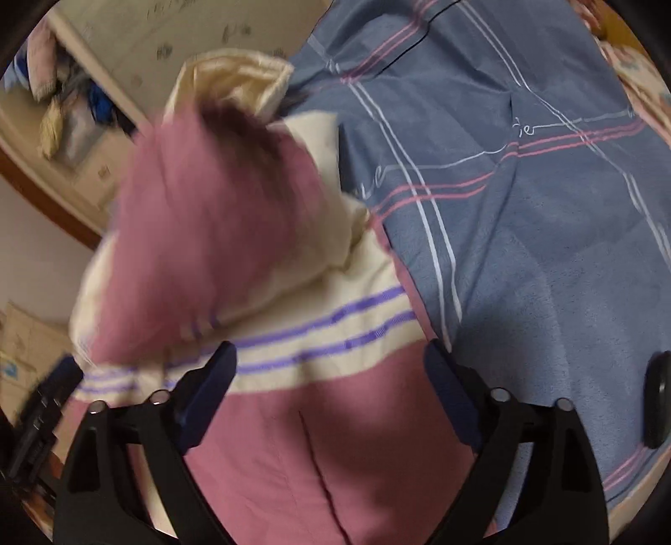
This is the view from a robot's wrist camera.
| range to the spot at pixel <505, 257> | 163 millimeters |
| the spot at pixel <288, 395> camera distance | 158 millimeters |
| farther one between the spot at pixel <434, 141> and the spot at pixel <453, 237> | the spot at pixel <434, 141> |
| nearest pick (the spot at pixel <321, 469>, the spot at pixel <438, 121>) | the spot at pixel <321, 469> |
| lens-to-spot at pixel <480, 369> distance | 139 millimeters |
